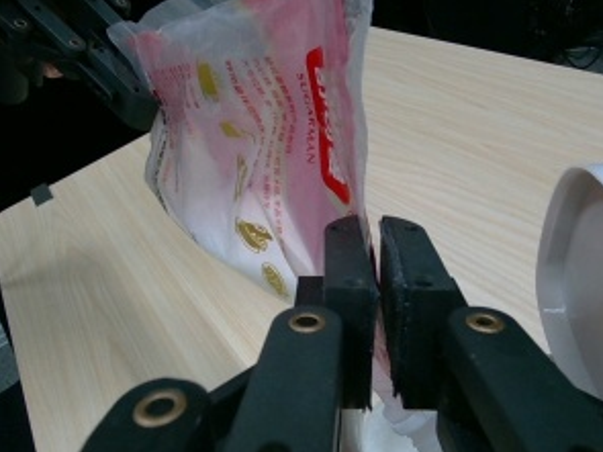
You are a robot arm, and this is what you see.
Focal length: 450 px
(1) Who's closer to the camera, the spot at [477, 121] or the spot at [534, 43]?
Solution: the spot at [477, 121]
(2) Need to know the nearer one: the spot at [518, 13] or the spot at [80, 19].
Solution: the spot at [80, 19]
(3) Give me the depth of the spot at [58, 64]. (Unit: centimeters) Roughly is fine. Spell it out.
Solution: twenty-two centimetres
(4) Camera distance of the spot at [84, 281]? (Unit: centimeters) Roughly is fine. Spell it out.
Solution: forty-two centimetres
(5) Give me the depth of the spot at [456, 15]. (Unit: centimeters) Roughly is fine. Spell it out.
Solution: one hundred forty-five centimetres
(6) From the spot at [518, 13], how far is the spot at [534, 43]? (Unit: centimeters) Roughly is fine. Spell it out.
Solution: eighteen centimetres
